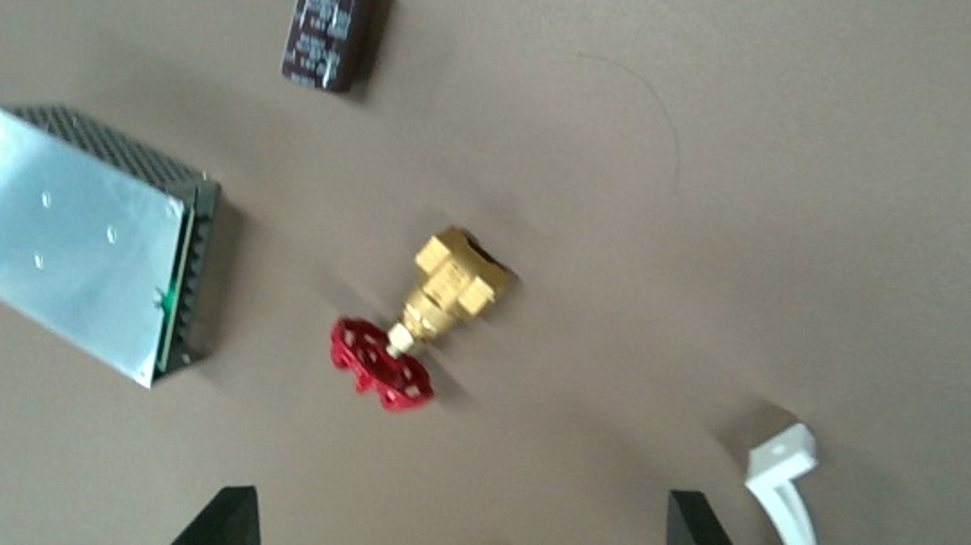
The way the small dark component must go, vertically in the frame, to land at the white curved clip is down.
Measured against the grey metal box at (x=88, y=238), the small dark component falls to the right in the image.
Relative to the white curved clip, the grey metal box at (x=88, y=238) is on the left in the image.
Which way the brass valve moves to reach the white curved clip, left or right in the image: right.
